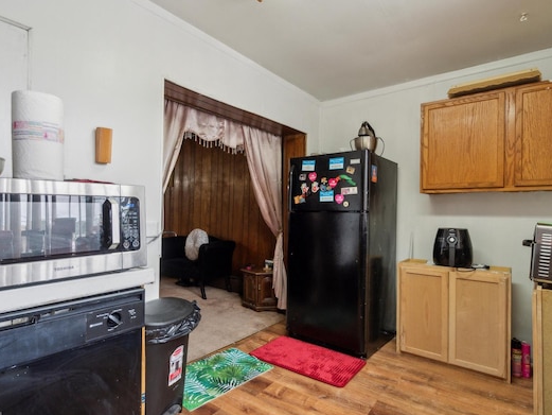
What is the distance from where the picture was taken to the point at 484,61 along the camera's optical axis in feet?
8.89

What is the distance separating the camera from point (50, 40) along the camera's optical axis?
1531mm

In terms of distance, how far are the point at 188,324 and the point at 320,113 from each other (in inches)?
112

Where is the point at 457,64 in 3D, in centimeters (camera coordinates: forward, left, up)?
(276, -157, 124)

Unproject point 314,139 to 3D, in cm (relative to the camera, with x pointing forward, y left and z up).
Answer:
(359, -43, 78)

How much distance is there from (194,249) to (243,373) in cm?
250

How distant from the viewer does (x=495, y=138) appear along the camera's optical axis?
240cm

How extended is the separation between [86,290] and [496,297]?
2618 millimetres

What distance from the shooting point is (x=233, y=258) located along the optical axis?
4808 millimetres

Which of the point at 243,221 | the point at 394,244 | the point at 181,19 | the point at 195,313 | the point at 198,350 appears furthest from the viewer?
the point at 243,221

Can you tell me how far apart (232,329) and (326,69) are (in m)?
2.65

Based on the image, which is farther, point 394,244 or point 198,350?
point 394,244

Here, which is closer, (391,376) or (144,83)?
(144,83)

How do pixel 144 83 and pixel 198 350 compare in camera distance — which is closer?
pixel 144 83

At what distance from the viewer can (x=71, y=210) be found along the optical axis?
1.04 m

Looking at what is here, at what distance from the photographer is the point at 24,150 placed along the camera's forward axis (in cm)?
101

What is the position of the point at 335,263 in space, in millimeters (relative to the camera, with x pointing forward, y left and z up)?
(2638, -497, -476)

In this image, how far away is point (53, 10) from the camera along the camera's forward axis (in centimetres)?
154

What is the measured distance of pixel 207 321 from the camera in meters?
3.33

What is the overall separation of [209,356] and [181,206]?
11.5 feet

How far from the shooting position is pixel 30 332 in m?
0.90

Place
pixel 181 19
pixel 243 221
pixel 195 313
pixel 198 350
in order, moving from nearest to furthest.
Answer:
pixel 195 313 < pixel 181 19 < pixel 198 350 < pixel 243 221

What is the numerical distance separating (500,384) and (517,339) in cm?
56
